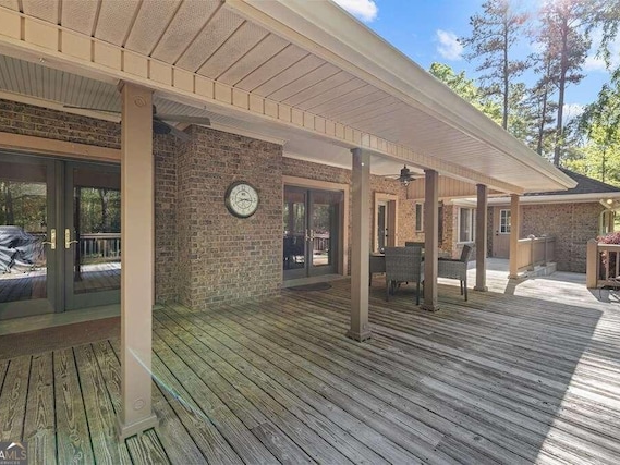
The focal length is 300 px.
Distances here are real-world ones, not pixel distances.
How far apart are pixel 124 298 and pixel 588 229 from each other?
13.1 metres

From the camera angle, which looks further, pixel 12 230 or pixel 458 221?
pixel 458 221

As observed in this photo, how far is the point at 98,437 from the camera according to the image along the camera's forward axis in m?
1.93

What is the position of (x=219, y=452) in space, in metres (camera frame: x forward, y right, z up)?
(1.84, -0.56, -1.35)

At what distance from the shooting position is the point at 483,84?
1518cm

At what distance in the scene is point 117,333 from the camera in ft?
12.1

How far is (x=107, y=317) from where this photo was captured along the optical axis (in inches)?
168

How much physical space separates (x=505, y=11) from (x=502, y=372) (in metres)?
16.8

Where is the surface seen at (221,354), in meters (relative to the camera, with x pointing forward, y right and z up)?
(3.19, -0.94, -1.30)

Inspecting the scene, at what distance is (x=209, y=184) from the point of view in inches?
186

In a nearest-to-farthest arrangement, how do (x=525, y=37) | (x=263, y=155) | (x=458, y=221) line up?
(x=263, y=155) < (x=458, y=221) < (x=525, y=37)

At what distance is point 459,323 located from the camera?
4.35m

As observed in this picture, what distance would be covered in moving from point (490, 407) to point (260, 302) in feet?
12.3

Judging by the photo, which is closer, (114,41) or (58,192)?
(114,41)

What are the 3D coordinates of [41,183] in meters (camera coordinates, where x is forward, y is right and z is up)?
(4.09, -3.68, 0.67)

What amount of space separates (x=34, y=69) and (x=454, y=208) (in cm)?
1164

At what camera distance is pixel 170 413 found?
2.20 m

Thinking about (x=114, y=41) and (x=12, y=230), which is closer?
(x=114, y=41)

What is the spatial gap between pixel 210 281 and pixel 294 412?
9.82 ft

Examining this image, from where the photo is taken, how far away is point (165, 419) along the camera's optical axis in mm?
2133

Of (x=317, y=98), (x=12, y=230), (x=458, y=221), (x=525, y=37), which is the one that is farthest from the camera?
(x=525, y=37)

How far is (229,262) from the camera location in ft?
16.4

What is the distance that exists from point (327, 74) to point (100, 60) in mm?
1446
